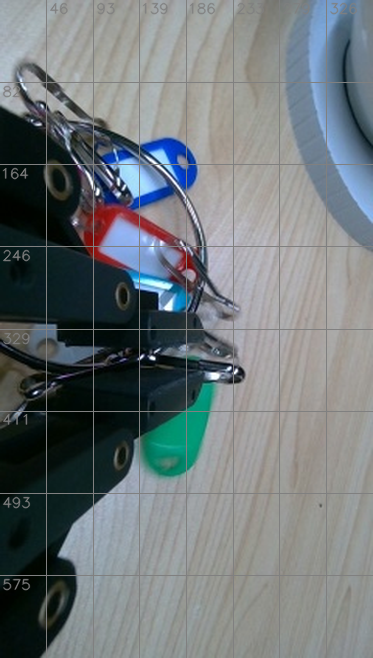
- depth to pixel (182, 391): 0.092 m
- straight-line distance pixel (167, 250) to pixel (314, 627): 0.195 m
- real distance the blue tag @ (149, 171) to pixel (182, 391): 0.090 m
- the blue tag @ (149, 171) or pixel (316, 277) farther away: pixel (316, 277)
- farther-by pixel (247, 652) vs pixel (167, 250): 0.033 m
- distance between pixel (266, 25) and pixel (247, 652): 0.298 m
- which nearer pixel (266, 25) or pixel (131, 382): pixel (131, 382)
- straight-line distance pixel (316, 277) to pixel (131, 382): 0.132 m
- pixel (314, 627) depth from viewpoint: 0.166 m
